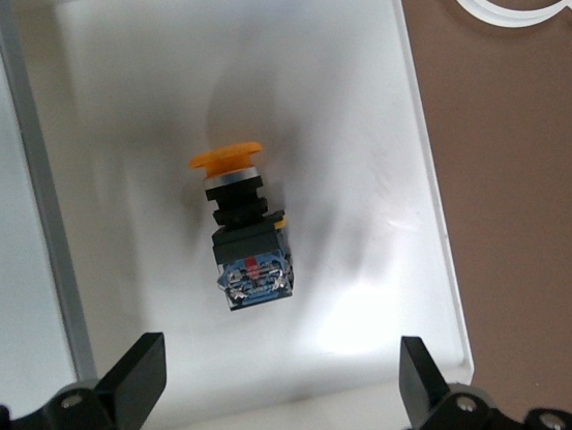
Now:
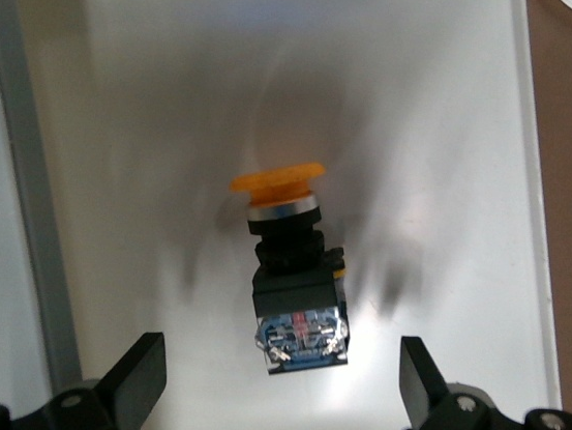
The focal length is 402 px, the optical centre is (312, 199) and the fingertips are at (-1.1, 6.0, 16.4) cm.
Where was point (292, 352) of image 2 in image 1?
[247, 291]
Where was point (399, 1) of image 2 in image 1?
[313, 16]
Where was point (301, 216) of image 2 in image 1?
[246, 181]
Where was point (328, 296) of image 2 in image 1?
[272, 242]
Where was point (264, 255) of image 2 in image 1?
[219, 215]
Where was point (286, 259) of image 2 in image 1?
[236, 216]
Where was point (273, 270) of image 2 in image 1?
[228, 227]
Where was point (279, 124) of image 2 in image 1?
[225, 115]
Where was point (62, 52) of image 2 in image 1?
[45, 70]
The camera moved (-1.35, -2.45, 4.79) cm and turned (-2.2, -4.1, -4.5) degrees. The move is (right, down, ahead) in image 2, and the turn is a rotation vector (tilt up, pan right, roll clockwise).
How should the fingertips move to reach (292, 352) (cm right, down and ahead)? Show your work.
Same point in image 1: (247, 291)
Lens distortion: small
With the camera's turn undone = (247, 291) rotated by (2.2, 4.1, 4.5) degrees = (270, 270)
Disparity in y = 270 − 352 = -82 px
Pixels from centre = 270 − 199 = 71 px
Depth = (focal length × move down − pixels from centre × move ahead) / disparity = (402 × (-2.45) − 71 × 4.79) / (-82) = (-984.9 − 340.09) / (-82) = -1324.99 / (-82) = 16.2 cm
Right of the camera = (x − centre x) × depth / focal length = (292 − 312) × 16.2 / 402 = -0.8 cm
Down from the camera = (y − centre y) × depth / focal length = (352 − 199) × 16.2 / 402 = 6.2 cm
From the fingertips = (right, down, depth) − fingertips = (-0.8, 6.2, 16.2) − (-1.1, 6.0, 16.4) = (0.3, 0.2, -0.2) cm
If I closed now, would that point be between the fingertips? yes
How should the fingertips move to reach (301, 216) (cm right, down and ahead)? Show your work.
Same point in image 1: (246, 181)
Lens distortion: small
With the camera's turn undone = (246, 181) rotated by (2.2, 4.1, 4.5) degrees = (277, 162)
Disparity in y = 162 − 216 = -54 px
Pixels from centre = 162 − 199 = -37 px
Depth = (focal length × move down − pixels from centre × move ahead) / disparity = (402 × (-2.45) − (-37) × 4.79) / (-54) = (-984.9 − (-177.23)) / (-54) = -807.67 / (-54) = 15.0 cm
Right of the camera = (x − centre x) × depth / focal length = (301 − 312) × 15.0 / 402 = -0.4 cm
Down from the camera = (y − centre y) × depth / focal length = (216 − 199) × 15.0 / 402 = 0.6 cm
From the fingertips = (right, down, depth) − fingertips = (-0.4, 0.6, 15.0) − (-1.1, 6.0, 16.4) = (0.7, -5.4, -1.4) cm
If I closed now, would that point be between the fingertips? no
